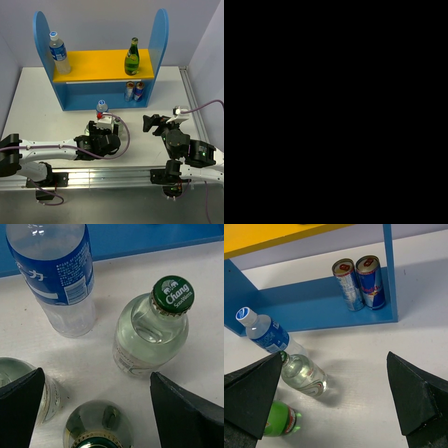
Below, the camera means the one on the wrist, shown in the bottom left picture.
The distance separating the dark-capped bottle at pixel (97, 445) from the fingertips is 2.3 in.
